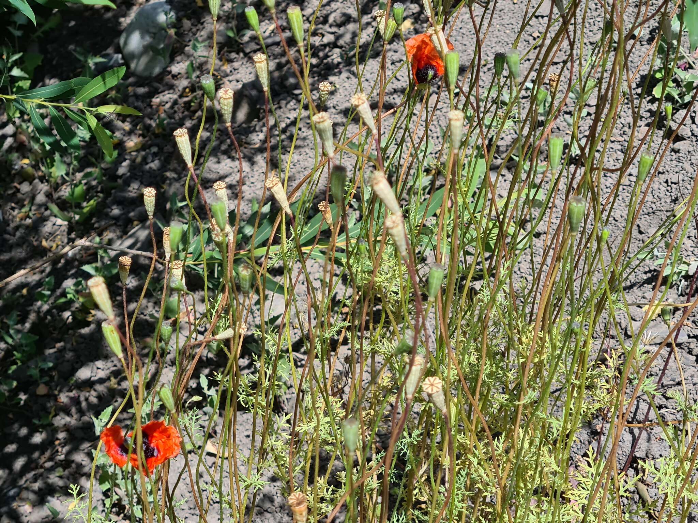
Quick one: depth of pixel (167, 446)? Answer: 18.6 inches
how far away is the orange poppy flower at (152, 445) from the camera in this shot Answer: 18.9 inches
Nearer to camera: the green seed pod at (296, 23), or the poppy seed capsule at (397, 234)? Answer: the poppy seed capsule
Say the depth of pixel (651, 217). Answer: 28.1 inches
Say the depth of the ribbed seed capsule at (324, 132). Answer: 15.2 inches
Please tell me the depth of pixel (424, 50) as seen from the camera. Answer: 20.2 inches
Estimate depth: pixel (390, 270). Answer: 23.3 inches
